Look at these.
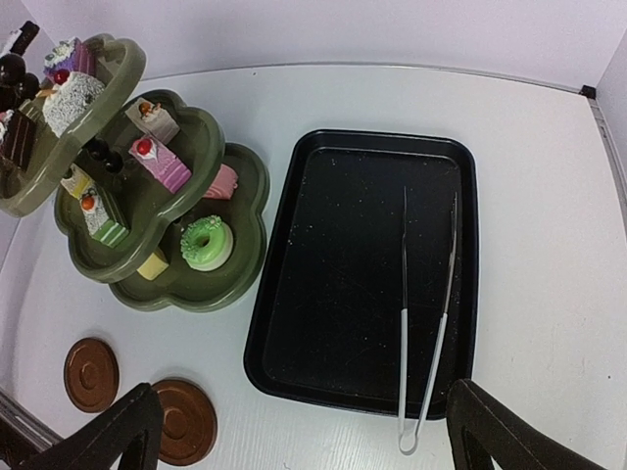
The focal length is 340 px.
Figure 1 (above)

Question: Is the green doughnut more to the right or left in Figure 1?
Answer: Left.

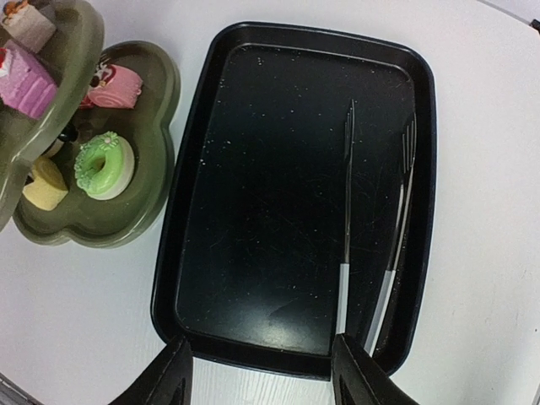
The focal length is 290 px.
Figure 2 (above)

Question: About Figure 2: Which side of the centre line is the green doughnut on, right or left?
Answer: Left.

